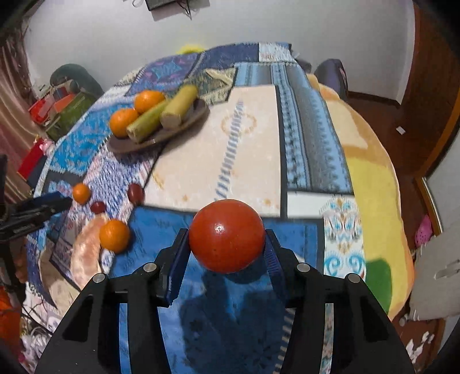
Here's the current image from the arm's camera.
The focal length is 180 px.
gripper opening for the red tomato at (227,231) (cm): 5
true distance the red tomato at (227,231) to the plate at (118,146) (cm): 28
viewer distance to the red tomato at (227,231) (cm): 10
